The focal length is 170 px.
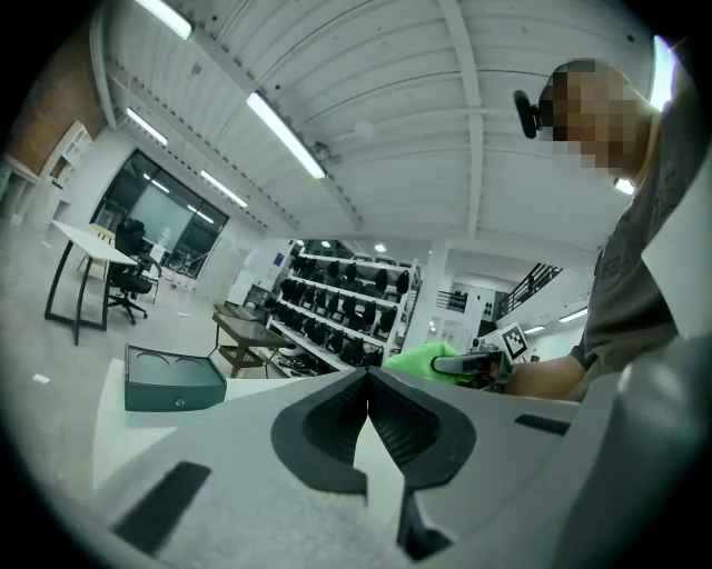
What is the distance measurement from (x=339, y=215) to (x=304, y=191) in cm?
81.2

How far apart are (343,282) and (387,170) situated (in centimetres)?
160.9

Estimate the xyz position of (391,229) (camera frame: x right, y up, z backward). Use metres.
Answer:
(0.505, 0.974, -2.862)

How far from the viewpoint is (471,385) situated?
10.17 inches

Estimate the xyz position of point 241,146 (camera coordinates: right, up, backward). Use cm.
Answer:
(-197.3, 227.9, -193.6)

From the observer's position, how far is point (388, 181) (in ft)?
6.708

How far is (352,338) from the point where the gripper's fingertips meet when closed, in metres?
1.806

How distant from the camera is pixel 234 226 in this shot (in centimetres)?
376.8

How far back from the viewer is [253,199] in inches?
132.99

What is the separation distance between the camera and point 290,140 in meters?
1.377

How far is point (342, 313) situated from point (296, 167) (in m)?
2.372

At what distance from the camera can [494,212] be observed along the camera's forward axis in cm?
175.5

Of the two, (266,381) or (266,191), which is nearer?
(266,381)

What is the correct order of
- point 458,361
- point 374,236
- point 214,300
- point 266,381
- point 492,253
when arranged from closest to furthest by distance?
point 458,361
point 266,381
point 492,253
point 374,236
point 214,300

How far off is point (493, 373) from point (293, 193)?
3.714m

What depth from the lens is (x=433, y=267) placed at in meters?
2.255

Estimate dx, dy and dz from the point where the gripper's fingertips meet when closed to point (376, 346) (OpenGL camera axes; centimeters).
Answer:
(14.0, -58.8, -157.6)

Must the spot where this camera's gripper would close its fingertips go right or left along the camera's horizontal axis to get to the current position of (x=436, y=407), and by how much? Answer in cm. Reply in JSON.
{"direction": "right", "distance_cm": 2.5}

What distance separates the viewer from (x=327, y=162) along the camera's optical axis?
6.615 ft

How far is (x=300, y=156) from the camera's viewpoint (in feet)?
5.136

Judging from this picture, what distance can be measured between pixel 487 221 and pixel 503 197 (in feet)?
1.576

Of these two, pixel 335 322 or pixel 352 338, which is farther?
pixel 335 322

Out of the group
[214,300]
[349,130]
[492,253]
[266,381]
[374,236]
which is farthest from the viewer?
[214,300]

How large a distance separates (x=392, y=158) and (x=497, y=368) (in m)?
2.181

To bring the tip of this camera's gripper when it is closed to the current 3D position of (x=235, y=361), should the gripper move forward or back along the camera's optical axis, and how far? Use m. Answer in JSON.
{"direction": "forward", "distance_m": 1.092}

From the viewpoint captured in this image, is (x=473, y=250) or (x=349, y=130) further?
(x=473, y=250)

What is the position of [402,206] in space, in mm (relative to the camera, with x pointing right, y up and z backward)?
(609, 1205, -2404)
